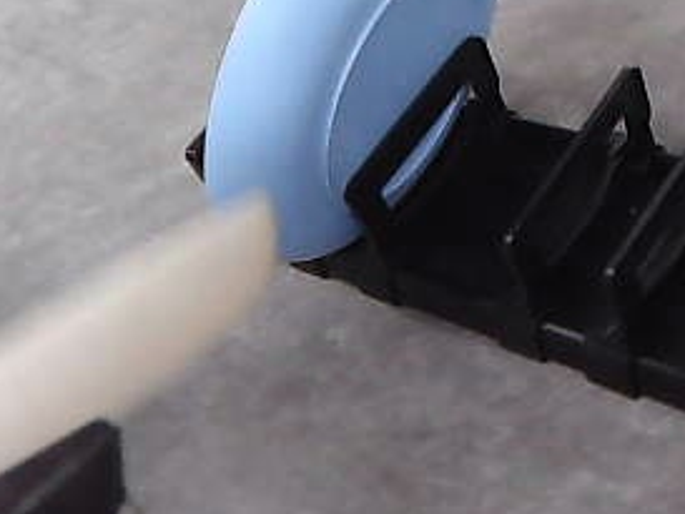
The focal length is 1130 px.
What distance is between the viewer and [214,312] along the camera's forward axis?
438 mm

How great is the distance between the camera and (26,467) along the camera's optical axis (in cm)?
11.6

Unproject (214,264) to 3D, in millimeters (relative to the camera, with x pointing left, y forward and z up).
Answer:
(47, 436, -3)

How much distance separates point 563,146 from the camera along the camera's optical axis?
54.2 centimetres

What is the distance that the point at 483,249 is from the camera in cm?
52.6

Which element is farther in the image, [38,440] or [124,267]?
[124,267]

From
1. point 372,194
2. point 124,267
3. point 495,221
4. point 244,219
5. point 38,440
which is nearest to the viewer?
point 38,440

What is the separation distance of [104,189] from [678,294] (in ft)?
1.204

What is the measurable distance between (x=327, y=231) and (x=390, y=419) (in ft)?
0.282

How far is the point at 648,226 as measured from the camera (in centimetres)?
41.3

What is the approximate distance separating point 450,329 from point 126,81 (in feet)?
1.132

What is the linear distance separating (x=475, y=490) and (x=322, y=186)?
0.138m

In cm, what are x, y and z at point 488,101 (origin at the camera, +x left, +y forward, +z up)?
(-7.1, 54.9, 7.6)

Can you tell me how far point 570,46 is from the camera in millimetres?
605

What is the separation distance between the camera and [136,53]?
2.556 feet

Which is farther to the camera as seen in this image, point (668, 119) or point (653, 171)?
point (668, 119)

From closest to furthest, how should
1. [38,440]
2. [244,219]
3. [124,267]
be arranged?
[38,440]
[244,219]
[124,267]

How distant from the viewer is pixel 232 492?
1.671ft

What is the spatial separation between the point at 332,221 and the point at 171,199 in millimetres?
191

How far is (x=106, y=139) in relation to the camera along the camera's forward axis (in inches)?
28.64

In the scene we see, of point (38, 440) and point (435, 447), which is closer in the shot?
point (38, 440)

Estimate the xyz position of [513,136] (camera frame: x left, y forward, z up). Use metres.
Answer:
(-0.085, 0.561, 0.060)

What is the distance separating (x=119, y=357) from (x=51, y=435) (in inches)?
1.38
